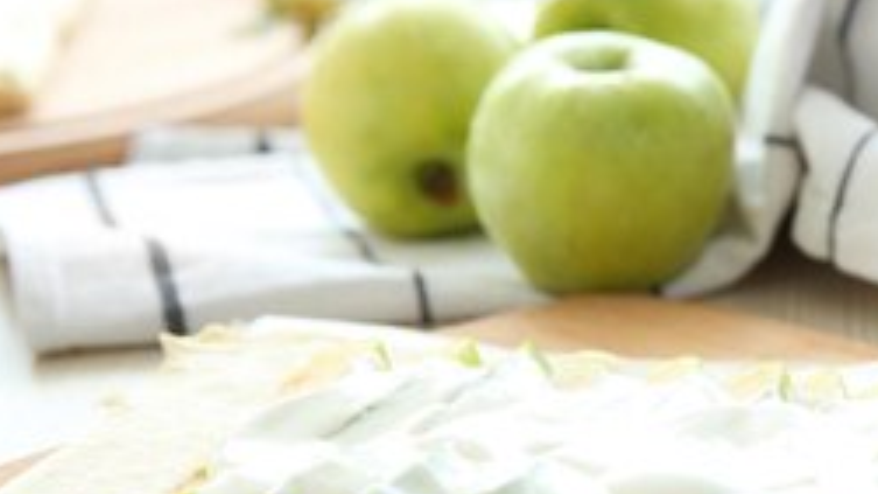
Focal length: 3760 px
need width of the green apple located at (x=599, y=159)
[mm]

75 millimetres

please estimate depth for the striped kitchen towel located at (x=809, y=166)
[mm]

1073 millimetres

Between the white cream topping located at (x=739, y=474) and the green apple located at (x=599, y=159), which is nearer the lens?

The white cream topping

